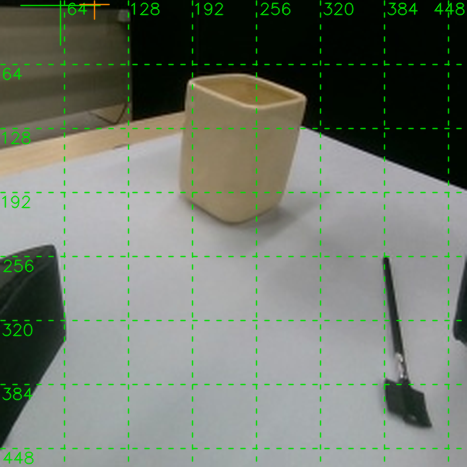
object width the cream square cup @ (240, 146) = 9.8 cm.
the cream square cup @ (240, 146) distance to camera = 33.1 cm.
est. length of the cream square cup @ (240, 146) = 14.0 cm.
